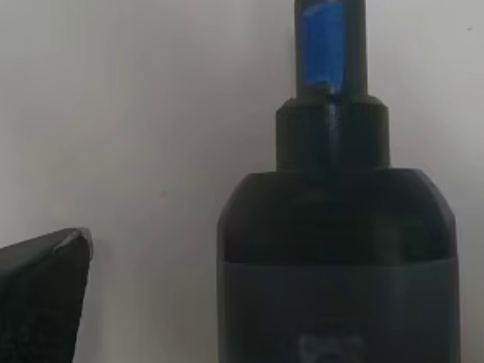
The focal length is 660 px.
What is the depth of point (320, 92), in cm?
8.7
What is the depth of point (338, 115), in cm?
8.6
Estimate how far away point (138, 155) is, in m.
0.111
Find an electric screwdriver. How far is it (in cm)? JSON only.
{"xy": [336, 335], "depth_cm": 7.9}
